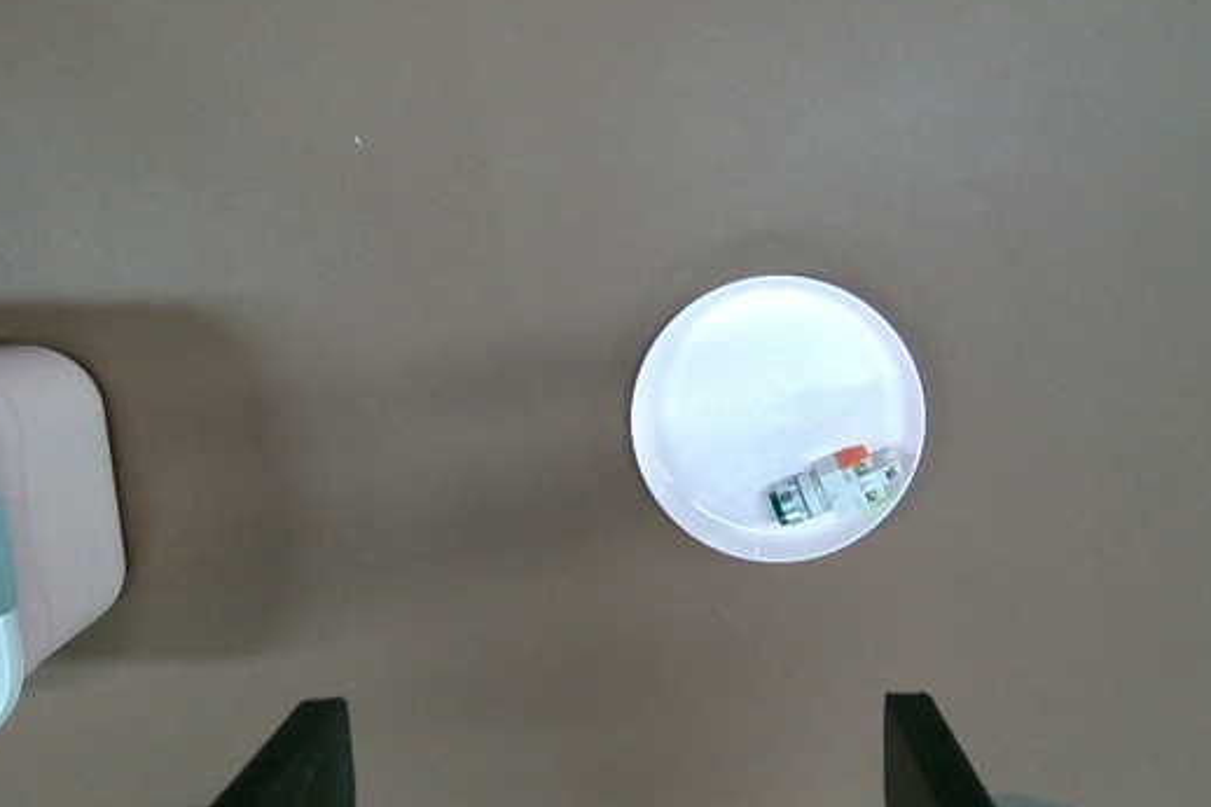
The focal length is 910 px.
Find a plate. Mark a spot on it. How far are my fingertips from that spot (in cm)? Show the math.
Where the fingertips would meet: pixel (618, 712), depth ≈ 16.4 cm
Plate: pixel (779, 373), depth ≈ 57.9 cm
Ahead = object depth − fingertip depth = 57.9 − 16.4 = 41.5 cm
Right of the fingertips ≈ 7.5 cm
Down from the fingertips ≈ -6.6 cm
Total distance = √(ahead² + right² + down²) = √(41.5² + 7.5² + (-6.6)²) = 42.7 cm
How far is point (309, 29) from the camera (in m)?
0.56
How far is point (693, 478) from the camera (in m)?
0.59
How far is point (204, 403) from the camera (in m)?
0.61
